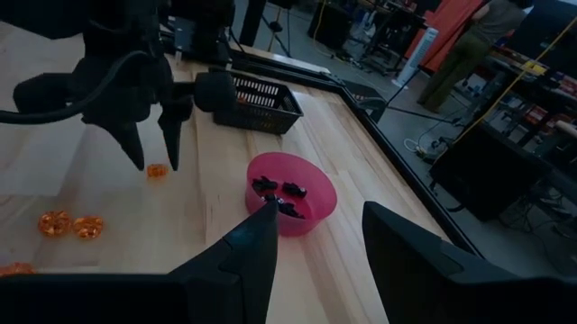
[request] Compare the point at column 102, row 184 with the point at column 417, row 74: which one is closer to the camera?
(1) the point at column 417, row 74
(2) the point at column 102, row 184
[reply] 2
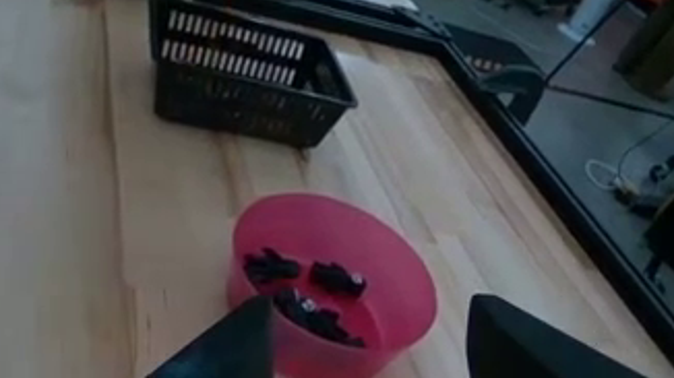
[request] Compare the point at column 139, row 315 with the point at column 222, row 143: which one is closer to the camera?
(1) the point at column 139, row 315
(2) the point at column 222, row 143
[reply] 1
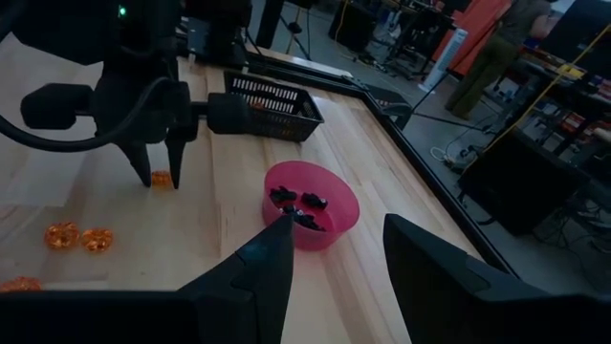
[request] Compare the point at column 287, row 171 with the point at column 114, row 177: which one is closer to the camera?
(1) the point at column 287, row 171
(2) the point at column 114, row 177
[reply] 2
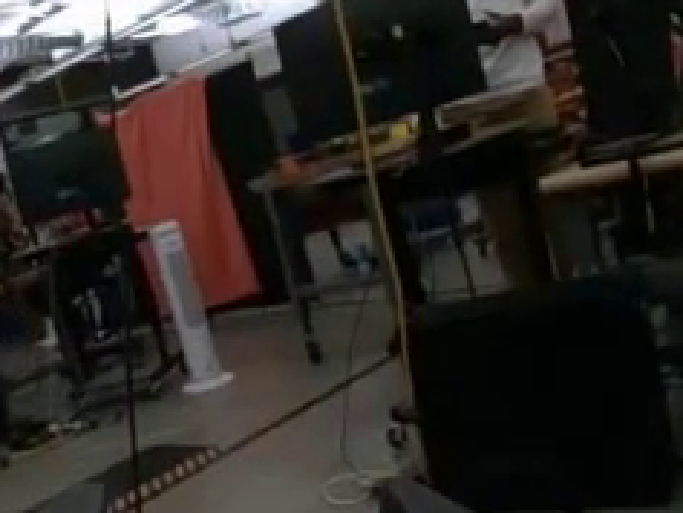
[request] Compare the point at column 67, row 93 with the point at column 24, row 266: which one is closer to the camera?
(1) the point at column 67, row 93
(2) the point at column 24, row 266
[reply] 2
